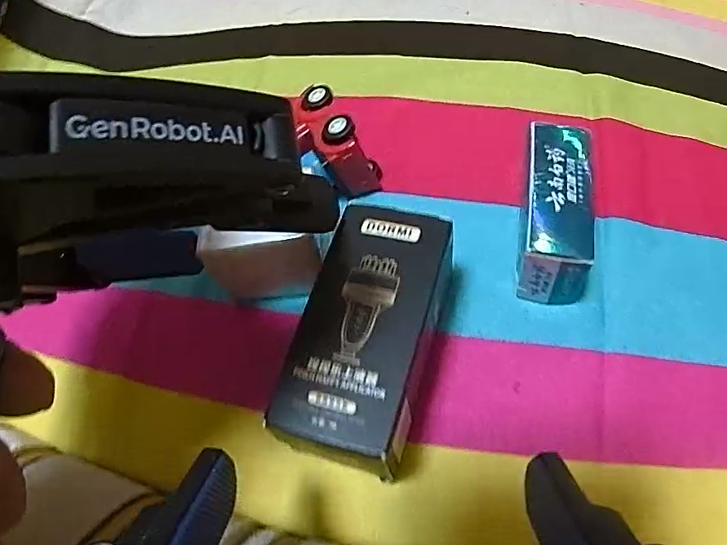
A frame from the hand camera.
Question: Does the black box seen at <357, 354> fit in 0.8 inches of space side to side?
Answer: no

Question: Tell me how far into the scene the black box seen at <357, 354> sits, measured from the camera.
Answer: Maybe 5.8 inches.

